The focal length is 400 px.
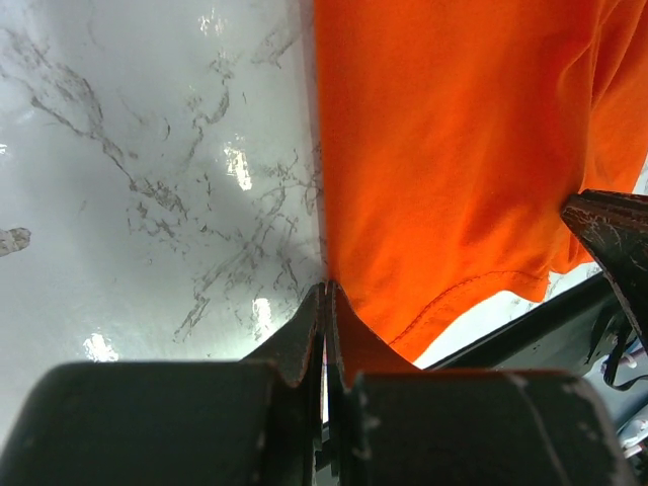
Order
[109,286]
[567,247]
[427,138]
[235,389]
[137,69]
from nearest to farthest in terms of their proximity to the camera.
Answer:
[235,389] < [137,69] < [109,286] < [427,138] < [567,247]

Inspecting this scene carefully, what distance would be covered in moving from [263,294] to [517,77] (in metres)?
0.118

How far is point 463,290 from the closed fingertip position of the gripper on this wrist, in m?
0.078

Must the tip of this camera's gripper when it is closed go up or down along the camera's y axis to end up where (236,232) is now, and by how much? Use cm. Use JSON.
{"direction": "up", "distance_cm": 2.2}

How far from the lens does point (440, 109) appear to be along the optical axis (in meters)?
0.132

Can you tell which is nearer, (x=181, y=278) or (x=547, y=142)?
(x=181, y=278)

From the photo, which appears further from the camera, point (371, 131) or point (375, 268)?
point (375, 268)

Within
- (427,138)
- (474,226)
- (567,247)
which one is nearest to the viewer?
(427,138)

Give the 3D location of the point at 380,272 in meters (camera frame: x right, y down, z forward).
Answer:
(0.020, 0.011, 0.155)

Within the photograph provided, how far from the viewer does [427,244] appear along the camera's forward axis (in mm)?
161

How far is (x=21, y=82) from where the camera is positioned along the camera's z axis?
0.080 meters

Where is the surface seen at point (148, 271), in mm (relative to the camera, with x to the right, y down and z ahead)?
(-52, 8, 113)

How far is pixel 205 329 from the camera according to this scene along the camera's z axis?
5.26 inches

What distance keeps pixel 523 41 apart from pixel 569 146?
0.043 m

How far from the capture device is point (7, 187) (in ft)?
0.285

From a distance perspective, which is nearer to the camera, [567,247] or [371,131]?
[371,131]

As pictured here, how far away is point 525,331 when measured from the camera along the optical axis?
29.2 cm

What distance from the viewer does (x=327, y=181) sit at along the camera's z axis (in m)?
0.127

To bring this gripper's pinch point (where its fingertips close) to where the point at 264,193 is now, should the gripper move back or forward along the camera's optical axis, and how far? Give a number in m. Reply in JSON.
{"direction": "back", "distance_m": 0.029}

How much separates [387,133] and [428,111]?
1.7 cm

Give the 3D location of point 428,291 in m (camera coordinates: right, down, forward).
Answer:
(0.045, 0.021, 0.179)

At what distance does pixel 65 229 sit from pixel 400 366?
86mm

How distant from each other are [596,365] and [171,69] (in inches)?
18.50

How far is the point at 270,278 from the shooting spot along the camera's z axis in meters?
0.137

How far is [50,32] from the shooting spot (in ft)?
0.257

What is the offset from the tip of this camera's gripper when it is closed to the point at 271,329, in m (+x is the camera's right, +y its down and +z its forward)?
(-0.020, 0.013, 0.001)
